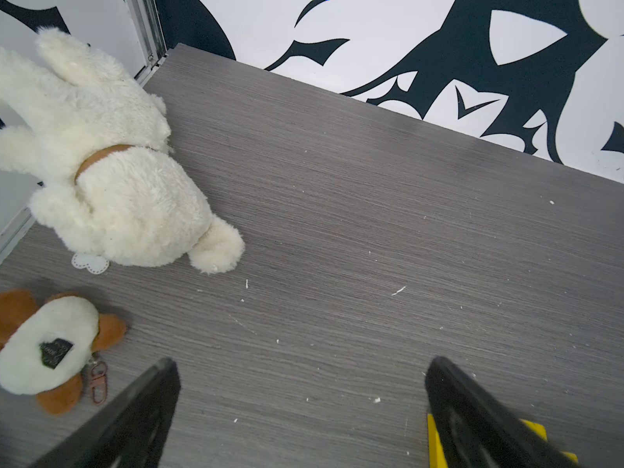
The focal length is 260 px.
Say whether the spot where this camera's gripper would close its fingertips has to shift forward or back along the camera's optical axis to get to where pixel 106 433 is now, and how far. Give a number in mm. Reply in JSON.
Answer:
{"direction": "back", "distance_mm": 36}

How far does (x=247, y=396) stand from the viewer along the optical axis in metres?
0.25

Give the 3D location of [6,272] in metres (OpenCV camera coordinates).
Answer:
(-0.312, 0.037, 0.247)

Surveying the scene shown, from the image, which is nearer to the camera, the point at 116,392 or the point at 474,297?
the point at 116,392

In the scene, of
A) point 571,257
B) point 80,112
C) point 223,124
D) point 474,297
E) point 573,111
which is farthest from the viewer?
point 573,111

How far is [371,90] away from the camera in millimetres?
519

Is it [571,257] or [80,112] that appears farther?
[571,257]

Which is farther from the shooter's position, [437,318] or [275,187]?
[275,187]

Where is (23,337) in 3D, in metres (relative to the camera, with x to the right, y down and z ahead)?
(-0.236, 0.079, 0.201)

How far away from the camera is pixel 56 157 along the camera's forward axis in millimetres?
217

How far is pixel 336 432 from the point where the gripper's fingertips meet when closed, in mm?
207

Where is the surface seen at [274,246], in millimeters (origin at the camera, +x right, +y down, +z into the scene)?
(-48, 14, 329)

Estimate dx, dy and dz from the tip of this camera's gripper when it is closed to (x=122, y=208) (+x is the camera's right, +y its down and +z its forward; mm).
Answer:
(-149, -67, 107)

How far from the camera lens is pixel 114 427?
0.206ft

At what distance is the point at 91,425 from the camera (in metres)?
0.06

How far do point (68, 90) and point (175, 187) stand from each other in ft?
0.41

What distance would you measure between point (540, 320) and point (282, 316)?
342mm

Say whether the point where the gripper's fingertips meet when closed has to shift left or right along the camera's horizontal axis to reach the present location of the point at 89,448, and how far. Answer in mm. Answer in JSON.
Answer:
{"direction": "left", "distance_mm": 44}

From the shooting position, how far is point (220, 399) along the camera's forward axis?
0.803 ft

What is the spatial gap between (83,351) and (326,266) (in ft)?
0.83

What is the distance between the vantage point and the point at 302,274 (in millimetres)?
320

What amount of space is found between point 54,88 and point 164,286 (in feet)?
0.65

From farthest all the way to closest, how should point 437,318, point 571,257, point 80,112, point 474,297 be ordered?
point 571,257 → point 474,297 → point 437,318 → point 80,112

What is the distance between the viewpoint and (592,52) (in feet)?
1.41

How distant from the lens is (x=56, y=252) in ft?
0.87

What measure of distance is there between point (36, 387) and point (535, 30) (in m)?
0.73

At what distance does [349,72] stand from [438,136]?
207 mm
